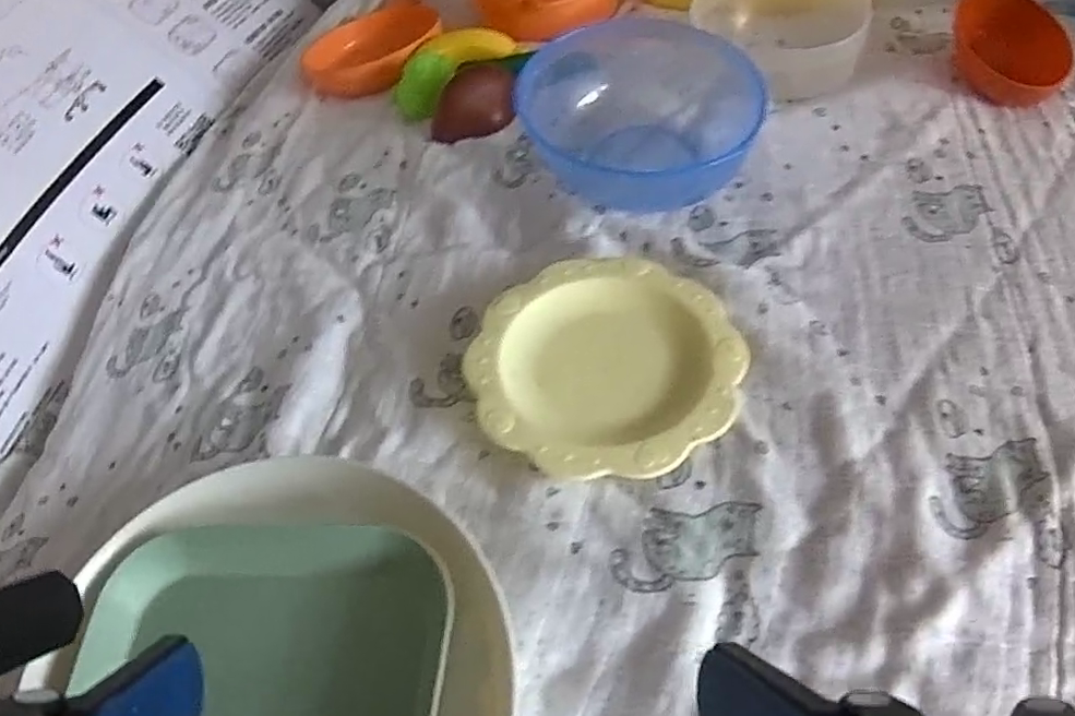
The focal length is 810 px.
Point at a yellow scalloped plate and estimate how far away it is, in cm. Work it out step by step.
Position in the image: (609, 368)
Endpoints: (462, 372), (749, 367)
Apparent size = √((749 - 462)² + (372 - 367)²) = 287 px
Actual size ≈ 10.2 cm
Depth = focal length · actual size / apparent size = 810 · 10.2 / 287 = 28.8 cm
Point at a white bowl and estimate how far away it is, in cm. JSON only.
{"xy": [789, 30], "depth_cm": 37.0}
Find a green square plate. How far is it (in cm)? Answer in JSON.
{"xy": [298, 663], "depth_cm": 25.5}
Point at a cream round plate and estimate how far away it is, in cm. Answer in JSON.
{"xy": [484, 608], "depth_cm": 23.2}
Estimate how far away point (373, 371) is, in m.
0.33
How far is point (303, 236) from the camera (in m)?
0.41
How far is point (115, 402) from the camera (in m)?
0.38
